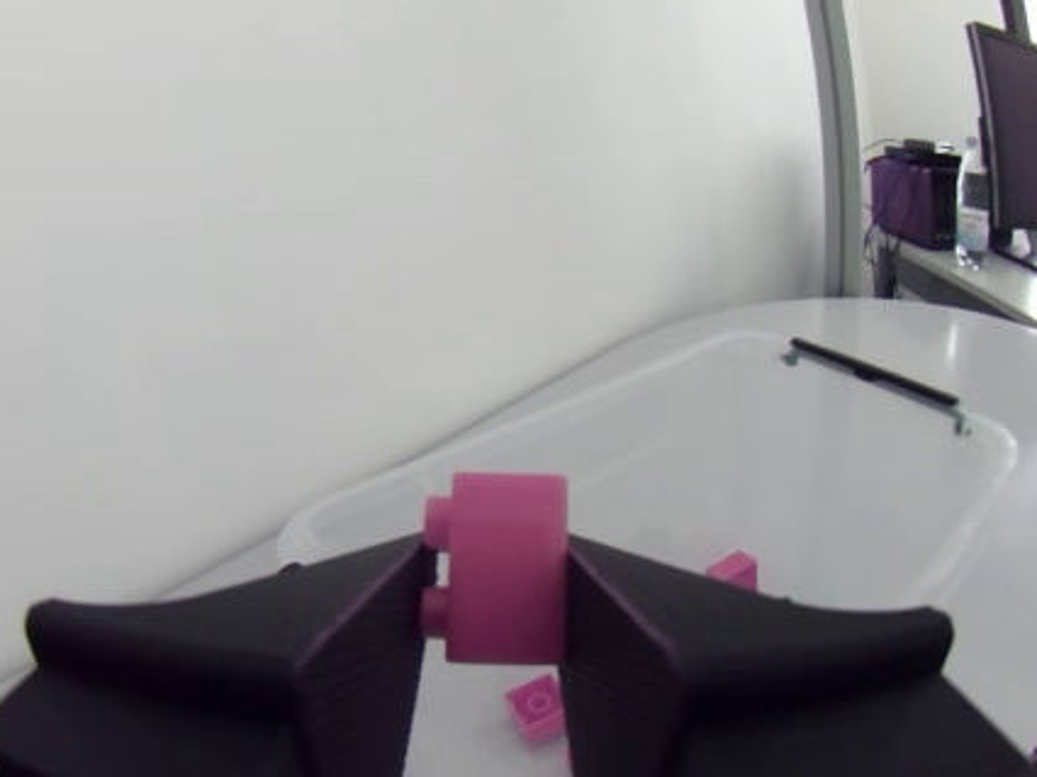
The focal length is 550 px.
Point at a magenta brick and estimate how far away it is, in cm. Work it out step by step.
Position in the image: (500, 566)
Edge pixels: (491, 661), (495, 473)
Apparent span = sqrt((495 - 491)^2 + (661 - 473)^2) = 188 px
True span: about 3.4 cm
Distance from the camera = focal length * true span / apparent span = 550 * 3.4 / 188 = 9.9 cm
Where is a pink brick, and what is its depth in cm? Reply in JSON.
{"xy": [531, 707], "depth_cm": 27.8}
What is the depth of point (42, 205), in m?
0.310
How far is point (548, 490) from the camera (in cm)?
9.9
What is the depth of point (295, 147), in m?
0.438
